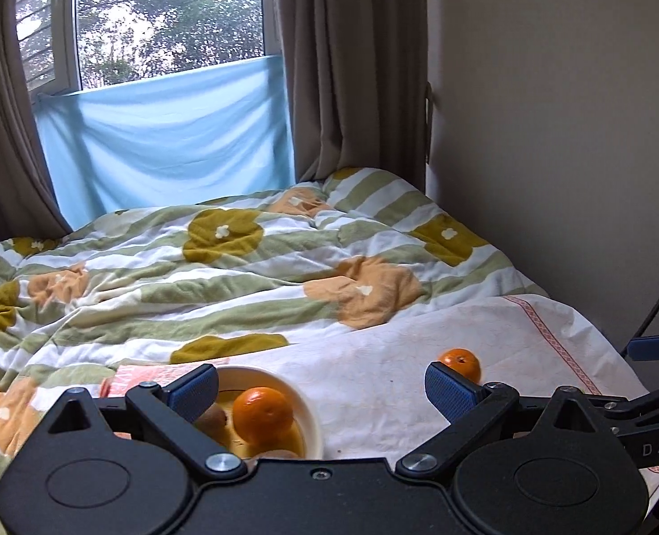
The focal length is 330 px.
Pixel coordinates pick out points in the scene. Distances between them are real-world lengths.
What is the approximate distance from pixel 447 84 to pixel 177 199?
1.30 m

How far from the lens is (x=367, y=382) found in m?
0.38

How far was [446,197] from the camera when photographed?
1423 mm

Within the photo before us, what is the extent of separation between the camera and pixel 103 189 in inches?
49.56

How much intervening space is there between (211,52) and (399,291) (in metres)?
1.27

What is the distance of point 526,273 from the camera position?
103.6cm

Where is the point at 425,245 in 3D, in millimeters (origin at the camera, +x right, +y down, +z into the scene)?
(281, -67, 956)

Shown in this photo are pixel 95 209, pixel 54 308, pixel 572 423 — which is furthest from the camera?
pixel 95 209

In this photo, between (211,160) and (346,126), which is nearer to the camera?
(346,126)

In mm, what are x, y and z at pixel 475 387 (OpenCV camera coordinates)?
(53, 43, 107)

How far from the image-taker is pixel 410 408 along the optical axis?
1.134 ft

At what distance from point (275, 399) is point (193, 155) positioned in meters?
1.35

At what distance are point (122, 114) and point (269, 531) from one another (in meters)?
1.58

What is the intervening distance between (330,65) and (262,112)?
1.370 feet

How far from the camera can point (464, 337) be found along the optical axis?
1.432ft

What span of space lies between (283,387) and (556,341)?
0.41 m

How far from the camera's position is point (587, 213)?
0.74 m

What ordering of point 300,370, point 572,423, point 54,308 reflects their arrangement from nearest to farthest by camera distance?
point 572,423
point 300,370
point 54,308

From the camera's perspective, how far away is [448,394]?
0.12 meters

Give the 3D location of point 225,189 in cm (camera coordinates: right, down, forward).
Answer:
(-48.0, -36.9, 147.0)

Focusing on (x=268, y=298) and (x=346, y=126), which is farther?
(x=346, y=126)

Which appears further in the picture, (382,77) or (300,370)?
(382,77)

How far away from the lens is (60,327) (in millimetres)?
680
